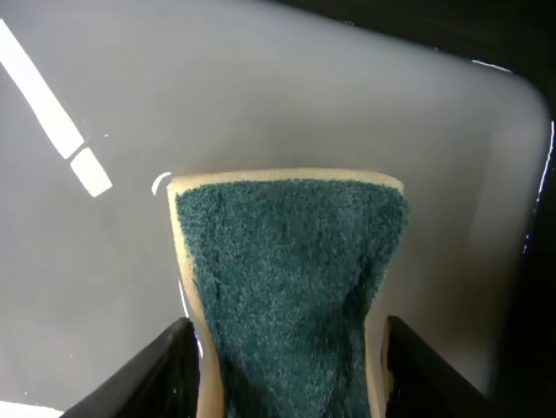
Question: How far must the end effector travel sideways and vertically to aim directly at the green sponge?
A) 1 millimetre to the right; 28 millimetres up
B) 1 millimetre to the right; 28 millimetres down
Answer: A

